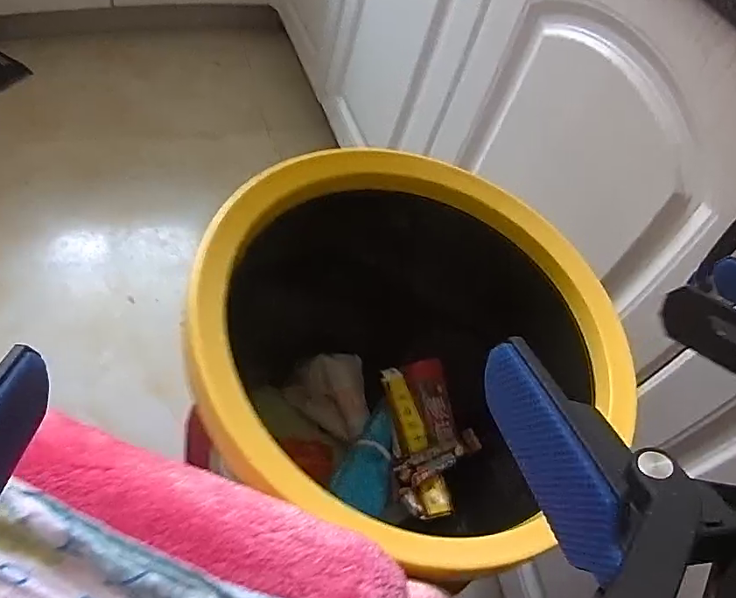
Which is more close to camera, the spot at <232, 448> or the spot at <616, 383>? spot at <232, 448>
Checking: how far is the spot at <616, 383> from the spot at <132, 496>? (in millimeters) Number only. 272
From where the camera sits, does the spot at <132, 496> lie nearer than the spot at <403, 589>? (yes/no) yes
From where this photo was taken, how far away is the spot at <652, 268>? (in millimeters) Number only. 390
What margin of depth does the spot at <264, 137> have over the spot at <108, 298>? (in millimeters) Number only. 293
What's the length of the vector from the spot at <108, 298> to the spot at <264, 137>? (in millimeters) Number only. 495
